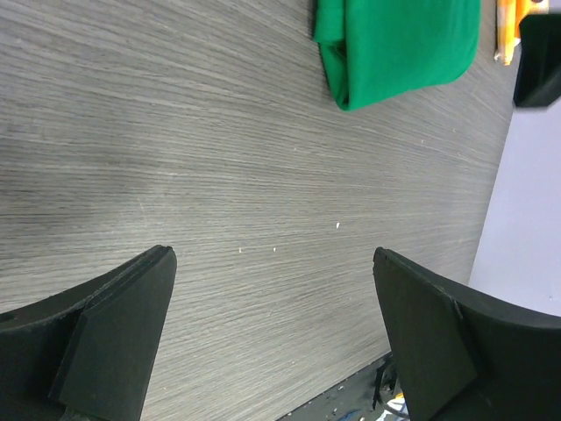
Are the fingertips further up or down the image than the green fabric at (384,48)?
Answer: Down.
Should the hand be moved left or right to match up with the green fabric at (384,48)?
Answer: Right.
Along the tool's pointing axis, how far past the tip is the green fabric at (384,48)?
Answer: 6.9 in.
